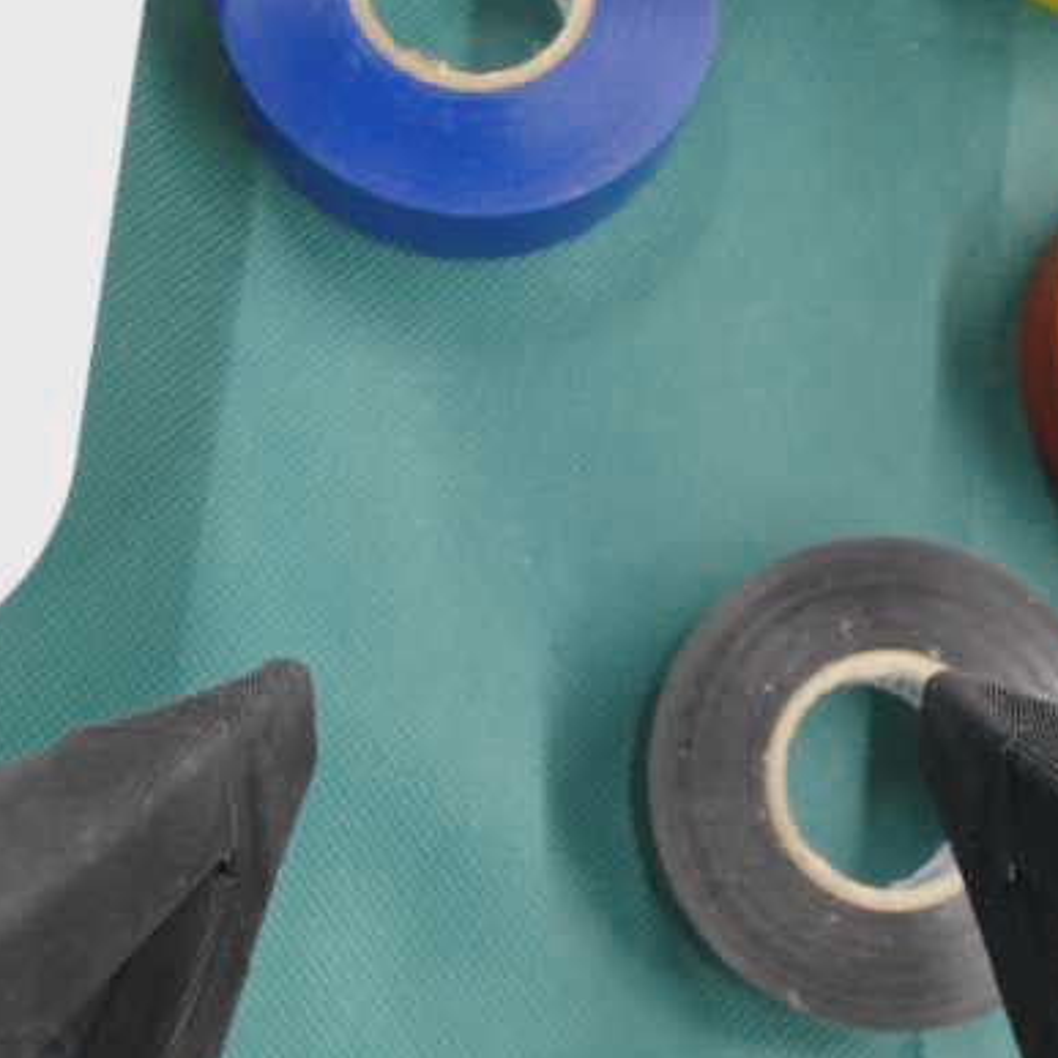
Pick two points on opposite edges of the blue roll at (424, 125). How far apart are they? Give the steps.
Real span: about 6.0 cm
Endpoints: (261, 125), (676, 125)
Apparent span = 676 - 261 = 415 px
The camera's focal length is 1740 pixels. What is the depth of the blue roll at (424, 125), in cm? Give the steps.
Depth = focal length * real span / apparent span = 1740 * 6.0 / 415 = 25.2 cm
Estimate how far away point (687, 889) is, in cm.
24.0
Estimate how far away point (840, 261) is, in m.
0.276
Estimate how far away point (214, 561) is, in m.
0.255
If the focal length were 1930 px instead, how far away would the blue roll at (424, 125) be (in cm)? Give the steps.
Depth = focal length * real span / apparent span = 1930 * 6.0 / 415 = 27.9 cm
